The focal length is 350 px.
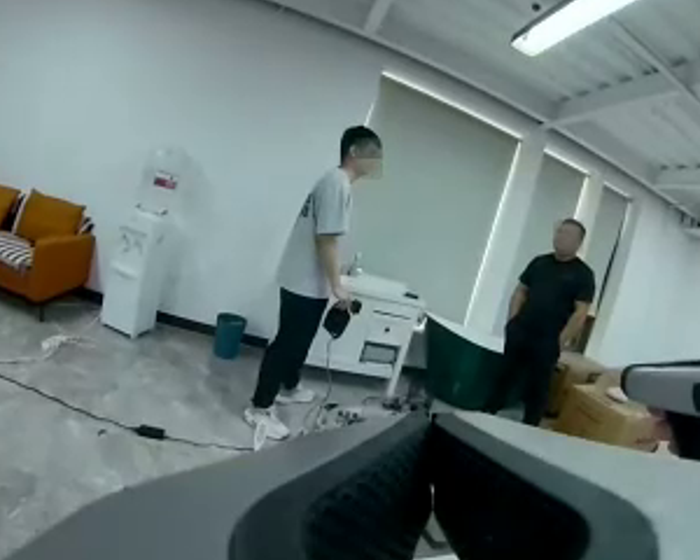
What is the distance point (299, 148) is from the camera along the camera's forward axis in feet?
8.726

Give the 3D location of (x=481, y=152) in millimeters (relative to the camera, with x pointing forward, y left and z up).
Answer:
(2964, -1199, 1183)

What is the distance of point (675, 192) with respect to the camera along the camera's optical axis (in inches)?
119.75

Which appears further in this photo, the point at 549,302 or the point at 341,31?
the point at 341,31

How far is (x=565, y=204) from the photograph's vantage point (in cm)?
323.8

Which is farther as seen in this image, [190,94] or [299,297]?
[190,94]

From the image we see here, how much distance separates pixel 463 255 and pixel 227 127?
2274 millimetres

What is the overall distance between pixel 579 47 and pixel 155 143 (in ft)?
10.319

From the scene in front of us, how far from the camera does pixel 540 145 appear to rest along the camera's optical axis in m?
2.985

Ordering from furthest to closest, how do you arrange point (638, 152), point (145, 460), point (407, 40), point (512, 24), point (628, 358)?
point (628, 358)
point (638, 152)
point (407, 40)
point (512, 24)
point (145, 460)

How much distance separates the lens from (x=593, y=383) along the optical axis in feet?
8.565

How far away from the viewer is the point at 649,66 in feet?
5.118

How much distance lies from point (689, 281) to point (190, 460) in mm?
5806

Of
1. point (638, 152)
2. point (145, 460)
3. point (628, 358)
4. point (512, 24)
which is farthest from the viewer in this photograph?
point (628, 358)

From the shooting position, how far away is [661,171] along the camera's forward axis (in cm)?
287.9

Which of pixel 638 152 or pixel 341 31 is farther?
pixel 638 152

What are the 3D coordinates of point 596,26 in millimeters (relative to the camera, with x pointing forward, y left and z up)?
(1494, -1453, 1562)

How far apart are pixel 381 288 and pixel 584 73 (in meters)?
2.293

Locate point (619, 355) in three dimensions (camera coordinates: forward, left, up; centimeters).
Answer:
(359.0, -330.9, -104.1)

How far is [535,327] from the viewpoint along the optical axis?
2.079 m

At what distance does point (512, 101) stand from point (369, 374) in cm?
255.5

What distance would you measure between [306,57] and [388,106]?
780 millimetres

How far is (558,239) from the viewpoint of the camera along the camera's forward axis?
199.4 centimetres
